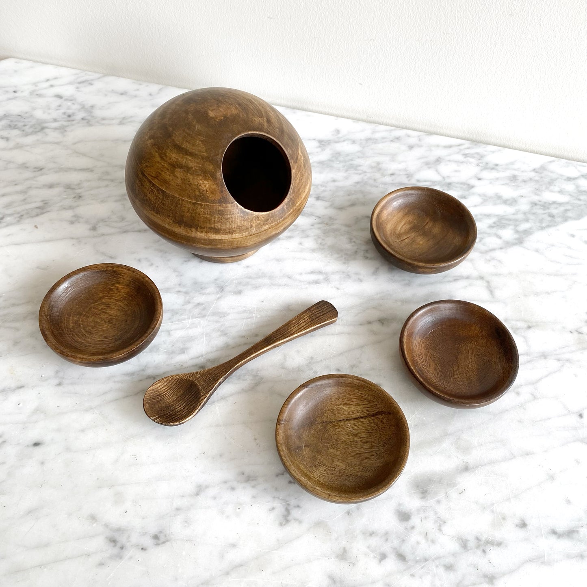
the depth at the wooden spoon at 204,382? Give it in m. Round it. 0.53
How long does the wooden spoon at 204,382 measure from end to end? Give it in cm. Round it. 15
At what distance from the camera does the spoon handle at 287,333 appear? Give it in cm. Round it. 56
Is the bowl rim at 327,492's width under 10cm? Yes
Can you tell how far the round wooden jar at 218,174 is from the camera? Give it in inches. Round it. 20
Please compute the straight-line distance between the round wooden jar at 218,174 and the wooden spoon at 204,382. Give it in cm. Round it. 14
